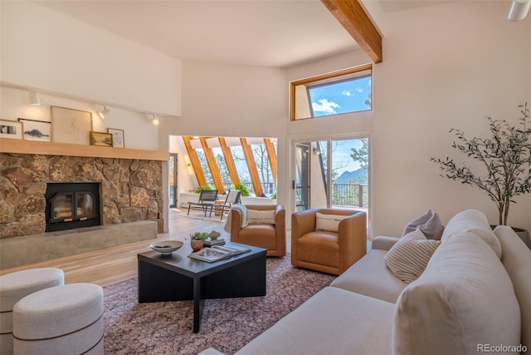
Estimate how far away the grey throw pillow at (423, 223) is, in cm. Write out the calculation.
Endpoints: (404, 228), (444, 228)
Actual span ≈ 33.7 cm
Span in the image = 444 − 404 = 40 px
Focal length ≈ 270 px
Distance from the camera = focal length × actual span ÷ span in the image = 270 × 33.7 ÷ 40 = 227.5 cm
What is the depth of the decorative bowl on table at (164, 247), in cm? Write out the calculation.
Endpoints: (149, 246), (182, 246)
Actual span ≈ 30.8 cm
Span in the image = 182 − 149 = 33 px
Distance from the camera = focal length × actual span ÷ span in the image = 270 × 30.8 ÷ 33 = 252.0 cm
